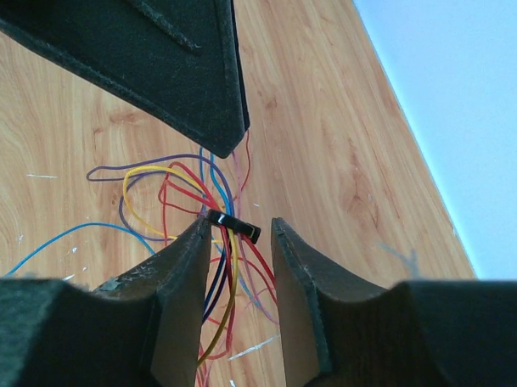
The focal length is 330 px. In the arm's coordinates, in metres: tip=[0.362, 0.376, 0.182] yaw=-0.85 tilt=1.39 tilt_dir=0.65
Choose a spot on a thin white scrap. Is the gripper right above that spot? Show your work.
Thin white scrap: pixel (257, 346)
Going straight down, the gripper lands at: (228, 224)
Offset right in the image ≈ 0.088 m
Offset up in the image ≈ -0.042 m
Image right, in the arm's axes = (cos(yaw), sin(yaw)) = (cos(-0.85), sin(-0.85)) = (0.660, -0.751)
Image up, in the arm's axes = (-sin(yaw), cos(yaw)) = (0.751, 0.660)
Move = offset right × image right + offset up × image up = 0.088 × (0.660, -0.751) + (-0.042) × (0.751, 0.660) = (0.027, -0.094) m
Target = tip + move = (0.362, 0.376) + (0.027, -0.094) = (0.389, 0.282) m
Distance to move = √(0.027² + (-0.094)²) = 0.098 m
Lined up (within 0.02 m)? 0.098 ≥ 0.02, so no
